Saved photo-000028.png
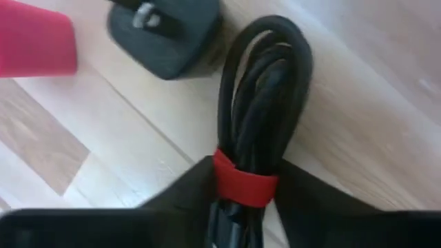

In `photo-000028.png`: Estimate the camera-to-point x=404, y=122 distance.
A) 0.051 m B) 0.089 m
B) 0.089 m
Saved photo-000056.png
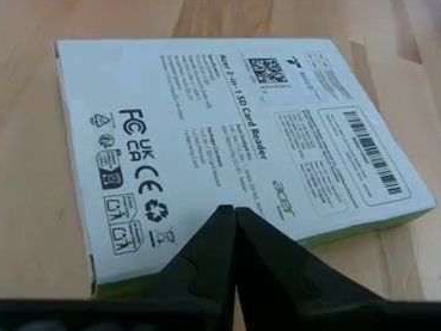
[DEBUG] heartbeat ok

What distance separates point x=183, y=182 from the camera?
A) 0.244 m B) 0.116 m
B) 0.116 m
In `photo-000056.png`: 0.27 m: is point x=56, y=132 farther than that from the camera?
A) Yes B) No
B) No
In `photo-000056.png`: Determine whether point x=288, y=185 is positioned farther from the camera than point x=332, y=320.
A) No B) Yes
B) Yes
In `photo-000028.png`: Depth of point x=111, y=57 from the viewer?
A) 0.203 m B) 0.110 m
B) 0.110 m
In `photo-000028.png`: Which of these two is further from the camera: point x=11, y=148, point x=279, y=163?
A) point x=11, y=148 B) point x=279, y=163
A) point x=11, y=148
